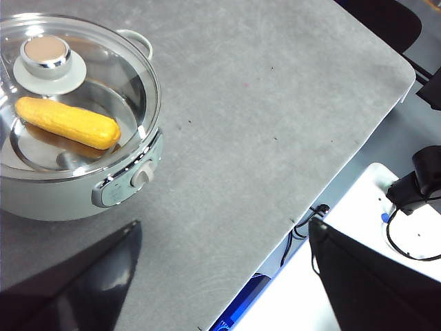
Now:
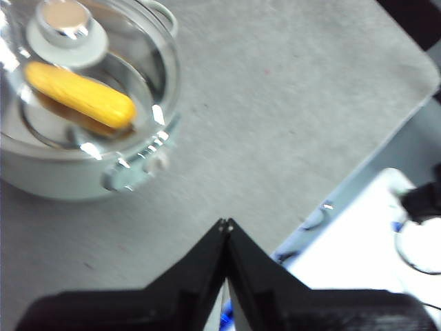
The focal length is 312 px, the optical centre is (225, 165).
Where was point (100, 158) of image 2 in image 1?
[87, 175]
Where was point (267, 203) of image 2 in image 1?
[257, 207]
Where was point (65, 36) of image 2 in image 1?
[46, 67]
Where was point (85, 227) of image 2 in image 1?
[81, 246]
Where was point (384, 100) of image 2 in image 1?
[361, 100]
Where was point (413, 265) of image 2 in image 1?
[407, 254]
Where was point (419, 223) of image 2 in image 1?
[410, 212]
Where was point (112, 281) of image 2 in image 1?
hidden
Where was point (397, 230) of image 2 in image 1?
[388, 221]
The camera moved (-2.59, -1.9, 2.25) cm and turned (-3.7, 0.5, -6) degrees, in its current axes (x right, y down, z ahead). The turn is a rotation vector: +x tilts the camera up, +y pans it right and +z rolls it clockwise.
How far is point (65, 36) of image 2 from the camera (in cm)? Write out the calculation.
Same point in image 1: (46, 67)
Lens distortion: small
With the camera's turn undone = (46, 67) rotated by (3.7, -0.5, 6) degrees = (51, 25)
Shift in x = 51 − 65 = -14 px
Pixels from centre = 51 − 225 = -174 px
Depth = (focal length × move right − pixels from centre × move ahead) / shift = (312 × (-2.59) − (-174) × 2.25) / (-14) = (-808.08 − (-391.5)) / (-14) = -416.58 / (-14) = 29.8 cm
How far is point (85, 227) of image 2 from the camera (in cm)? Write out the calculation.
Same point in image 1: (81, 246)
Lens distortion: small
With the camera's turn undone = (81, 246) rotated by (3.7, -0.5, 6) degrees = (73, 210)
Shift in y = 210 − 227 = -17 px
Pixels from centre = 210 − 165 = 45 px
Depth = (focal length × move down − pixels from centre × move ahead) / shift = (312 × (-1.9) − 45 × 2.25) / (-17) = (-592.8 − 101.25) / (-17) = -694.05 / (-17) = 40.8 cm
